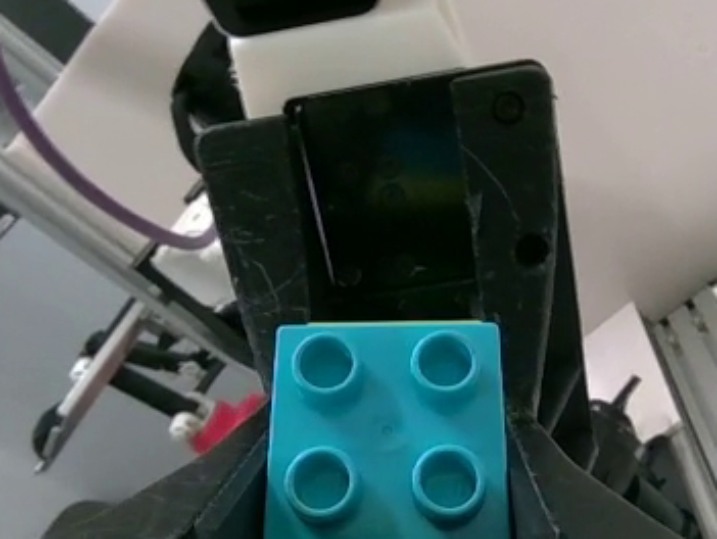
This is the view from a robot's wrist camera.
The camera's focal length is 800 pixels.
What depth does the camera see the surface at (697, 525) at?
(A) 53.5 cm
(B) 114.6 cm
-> (A)
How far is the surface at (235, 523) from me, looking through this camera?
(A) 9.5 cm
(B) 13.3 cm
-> (A)
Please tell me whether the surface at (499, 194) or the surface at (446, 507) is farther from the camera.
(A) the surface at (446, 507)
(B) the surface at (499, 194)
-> (B)
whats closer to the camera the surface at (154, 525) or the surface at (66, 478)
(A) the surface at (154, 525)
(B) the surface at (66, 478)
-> (A)
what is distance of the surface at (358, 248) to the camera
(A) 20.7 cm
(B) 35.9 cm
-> (A)
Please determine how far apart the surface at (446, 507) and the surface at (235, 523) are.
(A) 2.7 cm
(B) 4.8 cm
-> (A)
